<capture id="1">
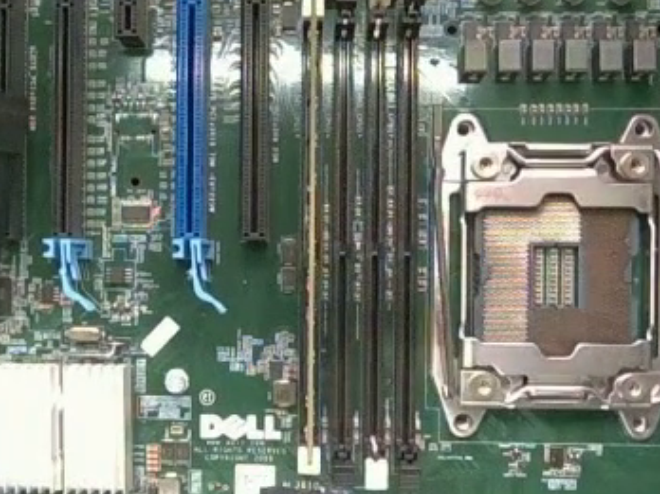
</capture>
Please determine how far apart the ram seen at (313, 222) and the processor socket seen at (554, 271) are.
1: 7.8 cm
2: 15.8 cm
1
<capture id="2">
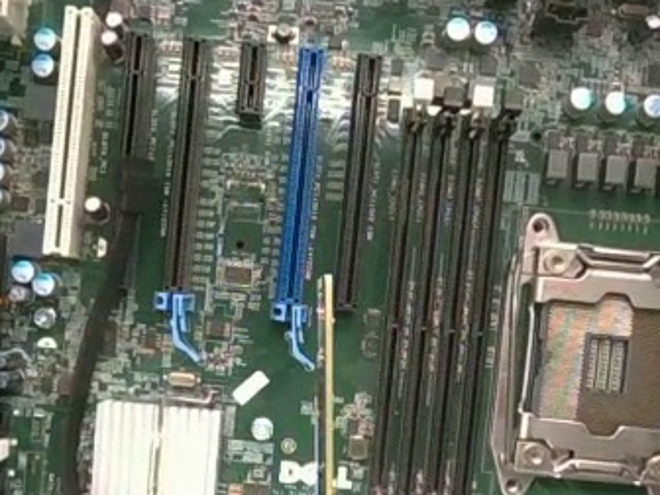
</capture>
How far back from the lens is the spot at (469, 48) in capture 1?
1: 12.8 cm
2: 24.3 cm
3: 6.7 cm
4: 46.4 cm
2
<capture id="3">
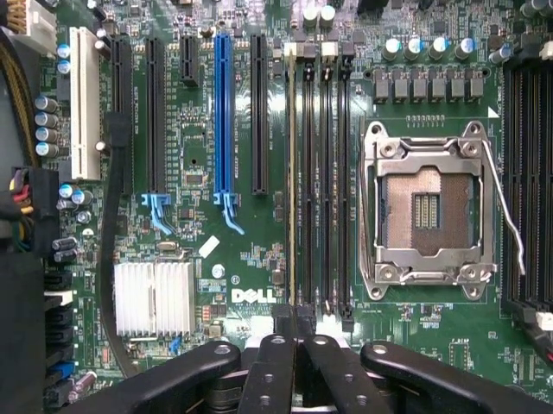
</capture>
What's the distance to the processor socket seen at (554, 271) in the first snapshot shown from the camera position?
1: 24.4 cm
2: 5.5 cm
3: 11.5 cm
1
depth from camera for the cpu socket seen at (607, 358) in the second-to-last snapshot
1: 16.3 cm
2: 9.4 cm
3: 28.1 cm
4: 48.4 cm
3
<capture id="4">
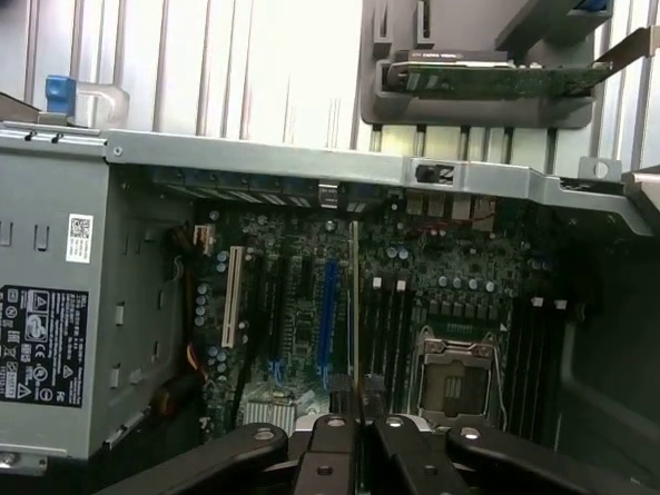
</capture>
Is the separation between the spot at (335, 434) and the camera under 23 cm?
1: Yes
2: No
1
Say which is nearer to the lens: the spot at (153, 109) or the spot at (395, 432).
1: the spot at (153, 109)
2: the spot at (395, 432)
2
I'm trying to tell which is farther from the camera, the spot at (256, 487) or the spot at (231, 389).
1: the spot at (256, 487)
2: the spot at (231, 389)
2
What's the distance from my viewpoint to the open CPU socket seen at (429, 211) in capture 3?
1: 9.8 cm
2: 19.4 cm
2
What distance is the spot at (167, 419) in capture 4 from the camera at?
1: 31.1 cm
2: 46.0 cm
1
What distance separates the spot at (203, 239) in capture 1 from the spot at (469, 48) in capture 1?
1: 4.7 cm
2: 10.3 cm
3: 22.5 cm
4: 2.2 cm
2
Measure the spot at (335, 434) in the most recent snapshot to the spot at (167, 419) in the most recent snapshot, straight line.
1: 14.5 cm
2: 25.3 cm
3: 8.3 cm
2
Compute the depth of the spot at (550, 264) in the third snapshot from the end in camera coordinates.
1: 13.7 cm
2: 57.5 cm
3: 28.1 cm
3
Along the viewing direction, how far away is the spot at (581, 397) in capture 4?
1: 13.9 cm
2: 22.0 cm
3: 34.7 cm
3
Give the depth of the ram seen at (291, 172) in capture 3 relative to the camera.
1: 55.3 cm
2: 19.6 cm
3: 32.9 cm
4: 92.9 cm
2
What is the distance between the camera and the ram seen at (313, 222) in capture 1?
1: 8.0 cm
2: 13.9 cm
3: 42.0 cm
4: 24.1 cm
4
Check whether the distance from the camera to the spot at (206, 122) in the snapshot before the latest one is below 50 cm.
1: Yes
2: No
1
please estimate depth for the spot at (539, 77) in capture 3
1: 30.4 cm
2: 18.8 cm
2
